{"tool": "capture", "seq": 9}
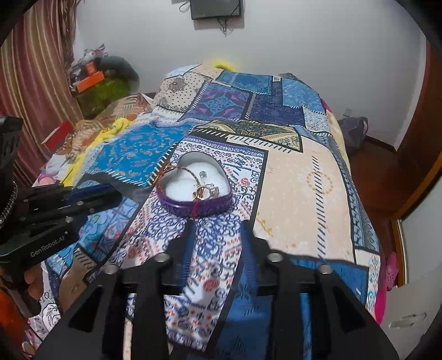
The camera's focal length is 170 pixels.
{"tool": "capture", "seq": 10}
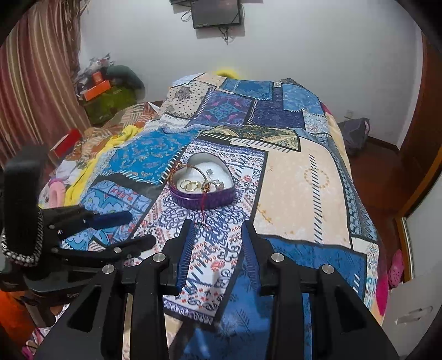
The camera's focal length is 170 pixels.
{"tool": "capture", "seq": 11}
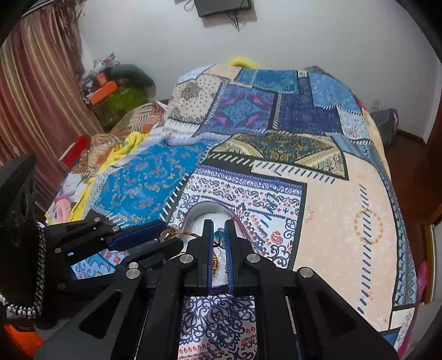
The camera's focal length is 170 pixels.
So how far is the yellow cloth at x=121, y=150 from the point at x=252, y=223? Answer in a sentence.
From the yellow cloth at x=121, y=150 to the point at x=252, y=223 it is 21.4 inches.
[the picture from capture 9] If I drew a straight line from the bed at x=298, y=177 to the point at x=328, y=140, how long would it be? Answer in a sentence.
The point at x=328, y=140 lies at a distance from the bed at x=298, y=177 of about 11.3 inches.
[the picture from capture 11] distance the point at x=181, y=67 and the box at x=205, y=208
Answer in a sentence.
As the crow flies, the point at x=181, y=67 to the box at x=205, y=208 is 60.8 inches.
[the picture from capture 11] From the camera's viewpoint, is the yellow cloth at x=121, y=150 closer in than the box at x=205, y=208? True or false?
False.
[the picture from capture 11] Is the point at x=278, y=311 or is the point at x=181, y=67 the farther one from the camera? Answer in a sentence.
Out of the point at x=278, y=311 and the point at x=181, y=67, the one further from the camera is the point at x=181, y=67.
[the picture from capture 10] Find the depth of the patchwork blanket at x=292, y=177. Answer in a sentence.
Looking through the camera, the patchwork blanket at x=292, y=177 is about 11.6 inches away.
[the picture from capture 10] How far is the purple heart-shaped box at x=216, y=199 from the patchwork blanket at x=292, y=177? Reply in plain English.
Straight-line distance, the purple heart-shaped box at x=216, y=199 to the patchwork blanket at x=292, y=177: 6.1 inches.
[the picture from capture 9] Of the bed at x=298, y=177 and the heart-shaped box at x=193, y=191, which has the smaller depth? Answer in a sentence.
Between the bed at x=298, y=177 and the heart-shaped box at x=193, y=191, the one that comes first in depth is the heart-shaped box.
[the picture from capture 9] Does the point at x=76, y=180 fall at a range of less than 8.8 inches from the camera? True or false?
False.
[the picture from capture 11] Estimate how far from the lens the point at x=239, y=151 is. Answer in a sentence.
The point at x=239, y=151 has a depth from the camera of 11.0 inches.
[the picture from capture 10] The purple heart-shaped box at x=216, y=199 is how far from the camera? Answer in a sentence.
Looking through the camera, the purple heart-shaped box at x=216, y=199 is about 9.7 inches away.
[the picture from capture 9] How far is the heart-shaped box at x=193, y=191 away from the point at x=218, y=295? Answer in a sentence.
The distance separating the heart-shaped box at x=193, y=191 and the point at x=218, y=295 is roughly 5.3 inches.
